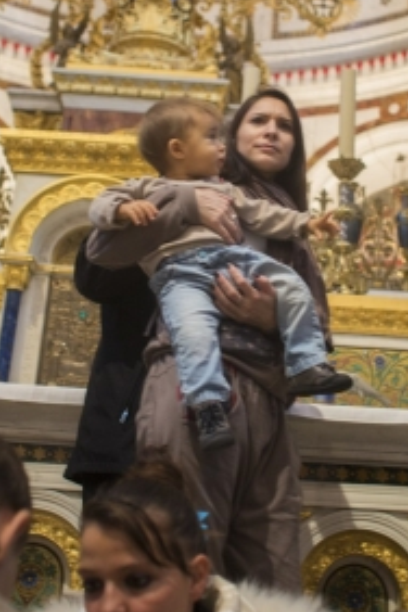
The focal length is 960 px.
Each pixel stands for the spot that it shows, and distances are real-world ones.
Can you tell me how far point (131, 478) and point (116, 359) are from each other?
26.2 inches

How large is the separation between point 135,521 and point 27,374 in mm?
2266

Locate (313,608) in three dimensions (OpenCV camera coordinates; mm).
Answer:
(147, 400, 1323)

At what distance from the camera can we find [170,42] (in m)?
4.77

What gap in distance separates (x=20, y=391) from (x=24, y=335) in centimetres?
124

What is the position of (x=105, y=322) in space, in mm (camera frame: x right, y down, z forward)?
(-212, 33, 2094)

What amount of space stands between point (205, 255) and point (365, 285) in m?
2.12

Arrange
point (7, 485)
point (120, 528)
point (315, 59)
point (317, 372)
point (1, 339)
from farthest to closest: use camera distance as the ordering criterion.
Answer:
point (315, 59)
point (1, 339)
point (317, 372)
point (120, 528)
point (7, 485)

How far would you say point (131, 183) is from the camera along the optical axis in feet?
6.34

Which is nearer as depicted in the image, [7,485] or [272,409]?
[7,485]

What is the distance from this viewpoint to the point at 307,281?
2.03 metres

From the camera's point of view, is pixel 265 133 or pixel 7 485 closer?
pixel 7 485

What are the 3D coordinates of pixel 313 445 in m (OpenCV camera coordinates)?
(0.27, 0.34, 2.38)

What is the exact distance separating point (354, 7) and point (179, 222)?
9258 mm

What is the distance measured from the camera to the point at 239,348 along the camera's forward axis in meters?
1.82

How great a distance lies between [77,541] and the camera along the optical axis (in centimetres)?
232

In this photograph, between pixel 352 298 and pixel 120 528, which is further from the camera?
pixel 352 298

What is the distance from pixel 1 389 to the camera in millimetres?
2381

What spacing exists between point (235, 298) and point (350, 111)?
2523 millimetres

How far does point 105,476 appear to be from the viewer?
193 centimetres

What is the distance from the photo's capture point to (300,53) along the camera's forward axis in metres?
10.4

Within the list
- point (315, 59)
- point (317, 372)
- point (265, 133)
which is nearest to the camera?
point (317, 372)

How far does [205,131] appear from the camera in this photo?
2034mm
